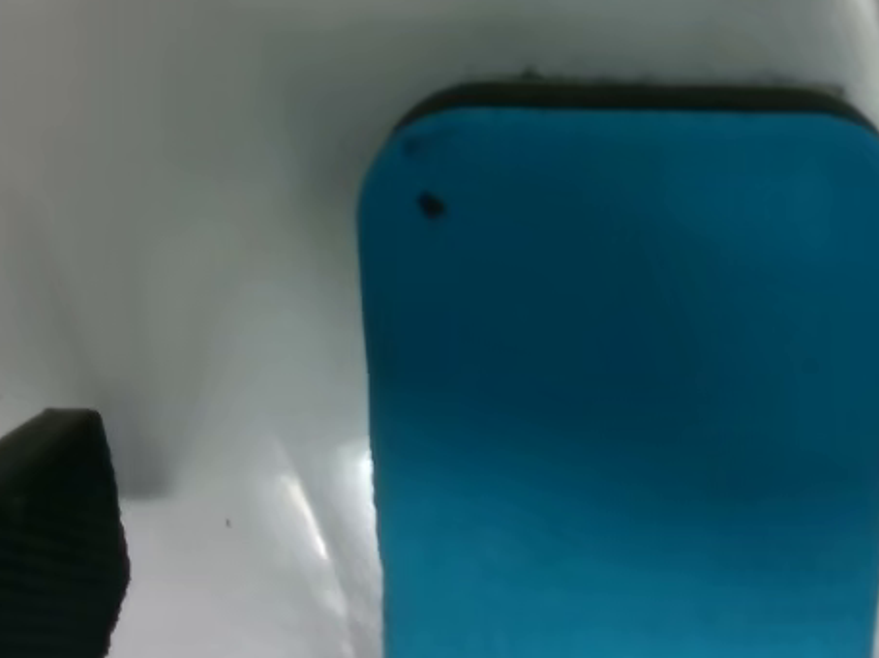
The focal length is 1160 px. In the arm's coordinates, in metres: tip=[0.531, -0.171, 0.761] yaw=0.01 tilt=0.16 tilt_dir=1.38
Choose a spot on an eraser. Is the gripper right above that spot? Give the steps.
Eraser: pixel (632, 395)
Going straight down, the gripper lands at: (624, 525)
Offset right in the image ≈ 0.000 m
Offset up in the image ≈ 0.017 m
Image right, in the arm's axes = (cos(yaw), sin(yaw)) = (cos(0.01), sin(0.01)) = (1.000, 0.010)
Image up, in the arm's axes = (-sin(yaw), cos(yaw)) = (-0.010, 1.000)
Move = offset right · image right + offset up · image up = 0.000 · (1.000, 0.010) + 0.017 · (-0.010, 1.000) = (0.000, 0.017) m
New position = tip + move = (0.531, -0.171) + (0.000, 0.017) = (0.531, -0.154) m
Distance to move = √(0.000² + 0.017²) = 0.017 m
Lined up (within 0.02 m)? 0.017 < 0.02, so yes
